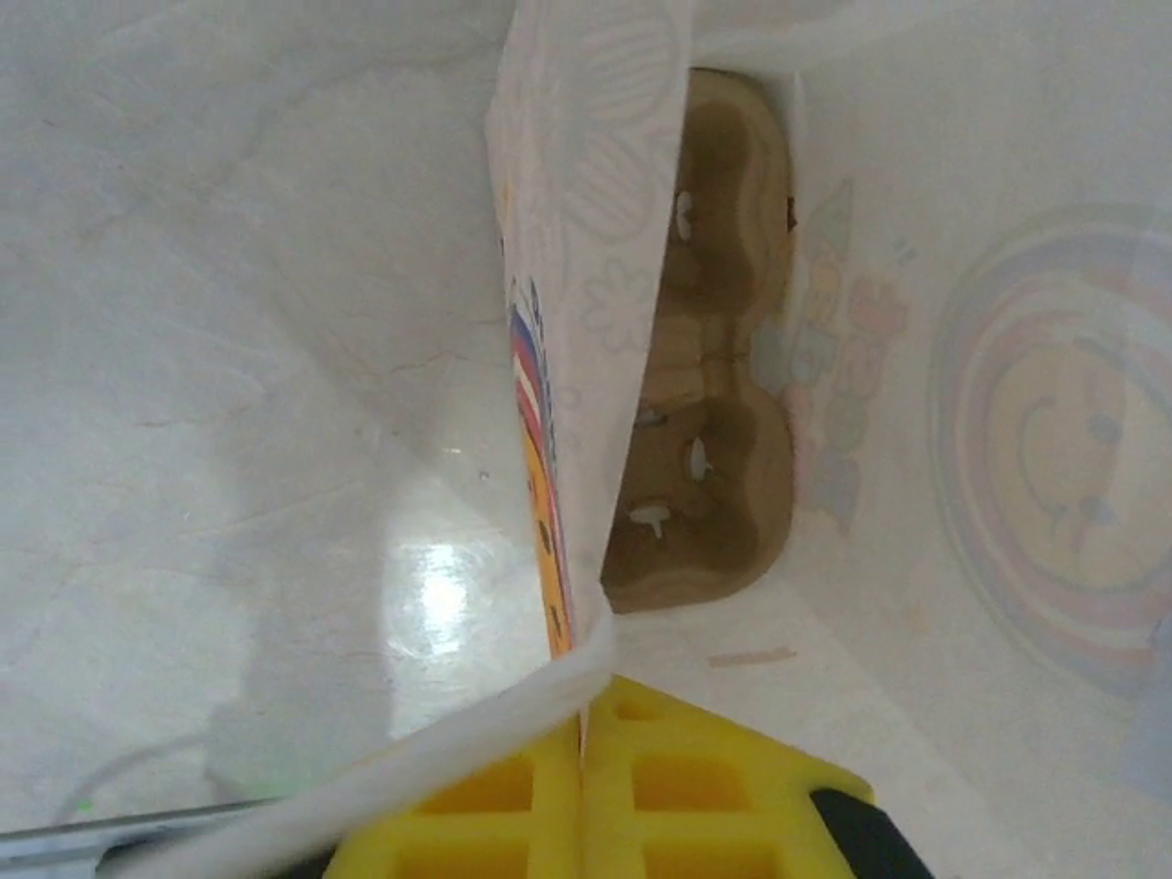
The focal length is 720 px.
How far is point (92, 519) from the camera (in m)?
0.33
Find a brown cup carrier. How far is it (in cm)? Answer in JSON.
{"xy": [705, 495], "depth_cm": 22.3}
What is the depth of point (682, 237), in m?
0.21
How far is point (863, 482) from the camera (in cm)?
19.8
